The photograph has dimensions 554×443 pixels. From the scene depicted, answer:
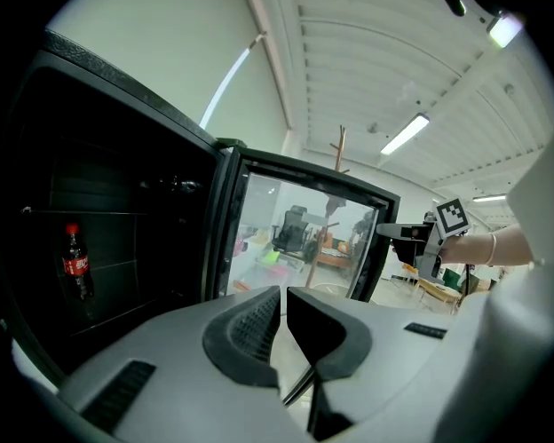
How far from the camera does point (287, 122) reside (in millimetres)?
2102

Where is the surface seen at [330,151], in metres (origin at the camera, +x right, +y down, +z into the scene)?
(1.383, -1.823, 3.084)

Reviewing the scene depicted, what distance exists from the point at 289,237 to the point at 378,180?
3.94 meters

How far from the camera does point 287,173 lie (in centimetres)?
25.2

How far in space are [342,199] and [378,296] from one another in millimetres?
2564

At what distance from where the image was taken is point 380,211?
24.2 cm

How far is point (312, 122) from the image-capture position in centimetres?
238.9

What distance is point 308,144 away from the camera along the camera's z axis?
3195 millimetres

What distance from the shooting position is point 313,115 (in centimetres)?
215.8

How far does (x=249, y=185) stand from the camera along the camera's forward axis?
27.1cm

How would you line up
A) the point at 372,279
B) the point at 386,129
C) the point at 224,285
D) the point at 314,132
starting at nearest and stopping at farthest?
the point at 372,279 → the point at 224,285 → the point at 386,129 → the point at 314,132

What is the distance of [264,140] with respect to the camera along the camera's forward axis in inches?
62.45

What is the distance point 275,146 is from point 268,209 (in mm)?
2108

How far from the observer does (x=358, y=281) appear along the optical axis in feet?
0.82

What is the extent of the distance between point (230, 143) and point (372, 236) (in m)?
0.35

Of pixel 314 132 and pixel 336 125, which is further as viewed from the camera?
pixel 314 132

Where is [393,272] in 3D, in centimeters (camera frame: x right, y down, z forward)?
(284.0, 124.9, 251.9)

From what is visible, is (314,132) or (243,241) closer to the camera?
(243,241)

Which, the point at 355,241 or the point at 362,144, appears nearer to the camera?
the point at 355,241

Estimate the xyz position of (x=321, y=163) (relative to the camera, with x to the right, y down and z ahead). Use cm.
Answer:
(116.0, -150.5, 321.2)

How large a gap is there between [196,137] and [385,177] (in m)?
4.22

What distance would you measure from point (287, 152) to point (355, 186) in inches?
97.69

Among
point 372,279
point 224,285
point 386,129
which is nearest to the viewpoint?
point 372,279
